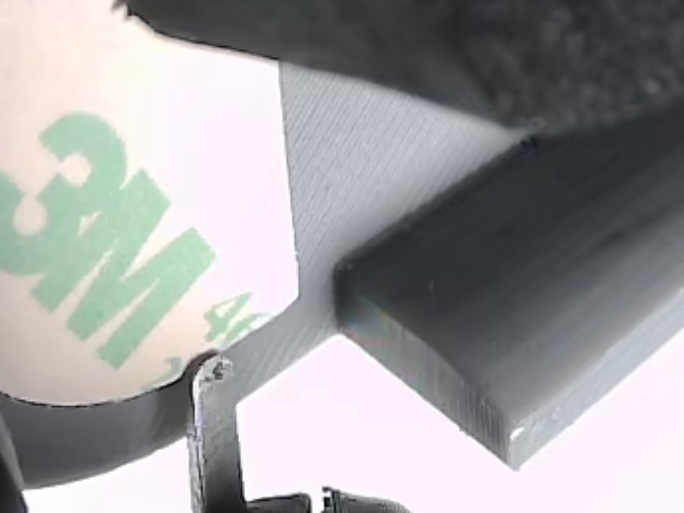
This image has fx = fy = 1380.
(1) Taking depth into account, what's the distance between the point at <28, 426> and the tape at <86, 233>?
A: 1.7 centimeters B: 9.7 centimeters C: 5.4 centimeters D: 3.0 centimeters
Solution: A
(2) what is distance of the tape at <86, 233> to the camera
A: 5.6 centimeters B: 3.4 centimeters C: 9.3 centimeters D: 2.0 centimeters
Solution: C
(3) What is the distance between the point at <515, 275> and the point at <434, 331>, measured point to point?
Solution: 0.9 centimeters
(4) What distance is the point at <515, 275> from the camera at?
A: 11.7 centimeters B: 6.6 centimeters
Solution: A
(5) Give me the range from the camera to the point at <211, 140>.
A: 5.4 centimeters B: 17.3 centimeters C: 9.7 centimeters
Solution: C
